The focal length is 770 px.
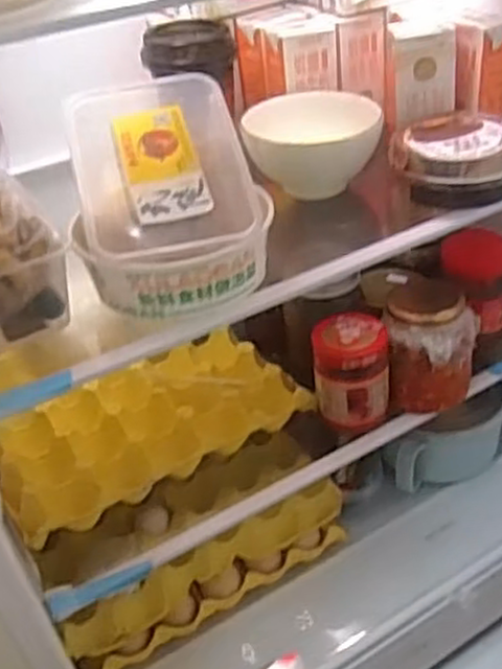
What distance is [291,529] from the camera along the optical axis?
0.751 m

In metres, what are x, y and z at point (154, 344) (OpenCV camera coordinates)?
(-0.065, 0.009, 0.533)

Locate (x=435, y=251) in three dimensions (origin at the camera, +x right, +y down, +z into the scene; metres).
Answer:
(0.194, -0.085, 0.806)

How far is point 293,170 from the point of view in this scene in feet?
2.172

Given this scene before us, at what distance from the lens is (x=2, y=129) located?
78.8 cm

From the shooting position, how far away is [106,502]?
25.77 inches

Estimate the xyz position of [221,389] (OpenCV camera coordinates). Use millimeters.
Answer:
(-28, 56, 752)

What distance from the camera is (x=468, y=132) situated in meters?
0.676

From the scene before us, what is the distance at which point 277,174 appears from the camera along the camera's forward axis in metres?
0.666

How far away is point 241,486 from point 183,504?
6.3 centimetres

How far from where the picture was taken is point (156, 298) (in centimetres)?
54.0

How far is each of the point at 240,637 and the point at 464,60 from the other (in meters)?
0.575

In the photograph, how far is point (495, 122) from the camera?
2.185 ft

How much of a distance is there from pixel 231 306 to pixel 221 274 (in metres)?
0.029

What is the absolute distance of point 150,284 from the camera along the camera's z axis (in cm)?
53.3

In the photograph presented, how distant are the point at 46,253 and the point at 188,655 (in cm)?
41.6

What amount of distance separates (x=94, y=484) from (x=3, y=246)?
24.2 cm

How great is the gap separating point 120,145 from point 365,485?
435 mm

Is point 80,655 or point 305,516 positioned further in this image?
point 305,516
